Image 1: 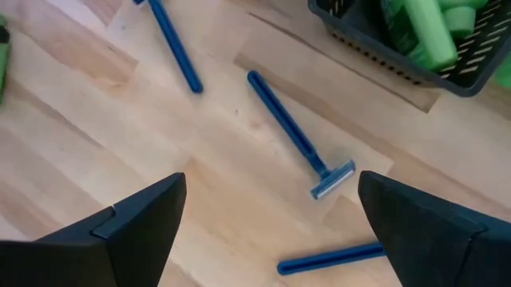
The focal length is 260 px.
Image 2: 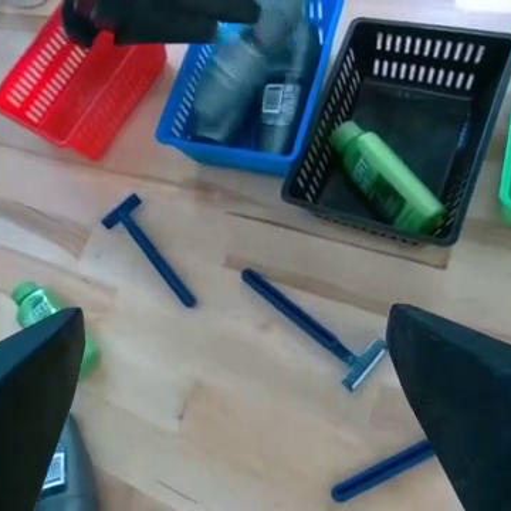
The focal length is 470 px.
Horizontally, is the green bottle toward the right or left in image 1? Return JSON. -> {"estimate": "right"}
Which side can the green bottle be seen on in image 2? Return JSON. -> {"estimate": "right"}
